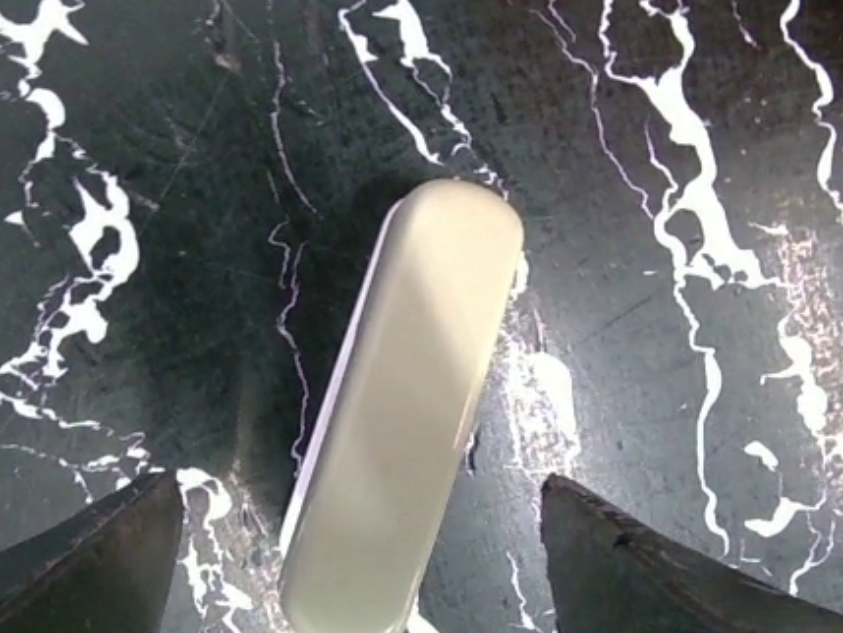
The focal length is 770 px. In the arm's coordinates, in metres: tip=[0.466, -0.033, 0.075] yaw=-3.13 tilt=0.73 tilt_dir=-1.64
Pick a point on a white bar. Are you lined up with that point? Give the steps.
White bar: pixel (392, 433)
Going straight down, the gripper lands at: (353, 477)
Offset right in the image ~ 0.008 m
Offset up in the image ~ 0.009 m
Image right, in the arm's axes = (cos(yaw), sin(yaw)) = (cos(-3.13), sin(-3.13)) = (-1.000, -0.012)
Image up, in the arm's axes = (-sin(yaw), cos(yaw)) = (0.012, -1.000)
Move = offset right * image right + offset up * image up = 0.008 * (-1.000, -0.012) + 0.009 * (0.012, -1.000) = (-0.008, -0.009) m
Target = tip + move = (0.466, -0.033) + (-0.008, -0.009) = (0.458, -0.042) m
Length of the move = sqrt((-0.008)**2 + (-0.009)**2) = 0.012 m
Lined up (within 0.02 m)? 0.012 < 0.02, so yes
